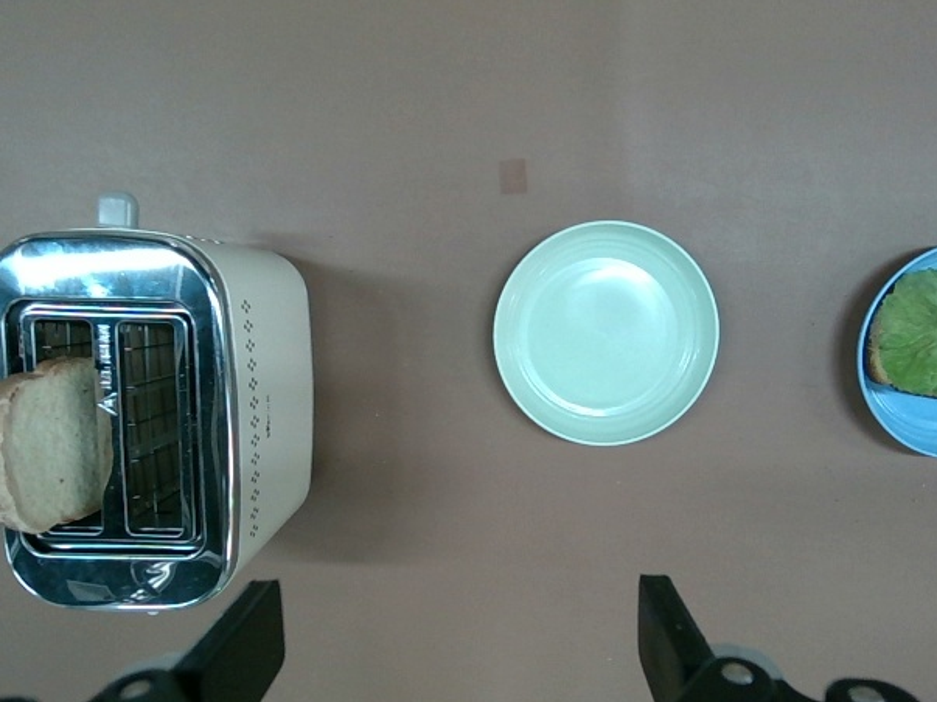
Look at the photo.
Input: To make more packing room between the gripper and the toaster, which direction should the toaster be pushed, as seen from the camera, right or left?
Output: Left.
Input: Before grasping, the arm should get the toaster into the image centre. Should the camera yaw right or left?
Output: Left.
